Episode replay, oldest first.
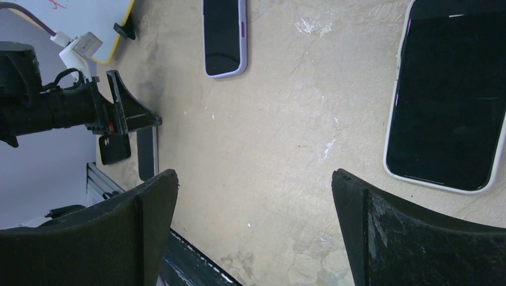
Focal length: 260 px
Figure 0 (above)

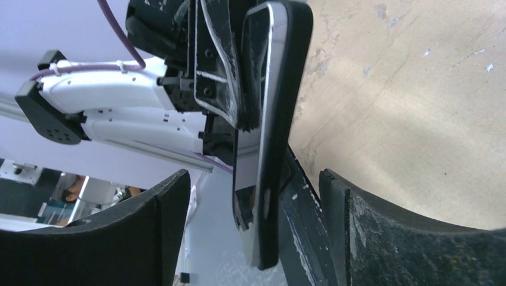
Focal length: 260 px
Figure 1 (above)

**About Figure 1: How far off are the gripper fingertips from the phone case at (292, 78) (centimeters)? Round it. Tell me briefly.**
Distance is 6 cm.

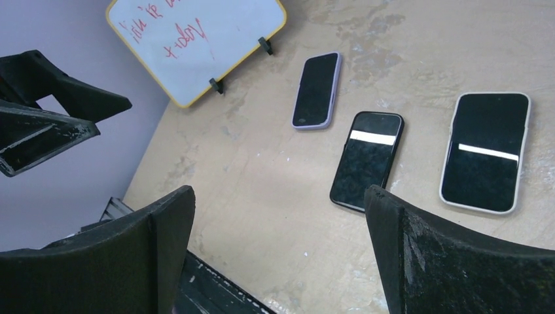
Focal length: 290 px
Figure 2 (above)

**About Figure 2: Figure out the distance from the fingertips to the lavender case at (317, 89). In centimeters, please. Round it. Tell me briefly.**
roughly 39 cm

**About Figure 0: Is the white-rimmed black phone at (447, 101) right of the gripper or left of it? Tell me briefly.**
It's right for the white-rimmed black phone at (447, 101).

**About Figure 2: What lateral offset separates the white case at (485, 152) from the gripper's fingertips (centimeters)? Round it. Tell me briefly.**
Probably 24 cm to the right.

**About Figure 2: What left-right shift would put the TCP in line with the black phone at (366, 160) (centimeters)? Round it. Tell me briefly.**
Just about 12 cm to the right.

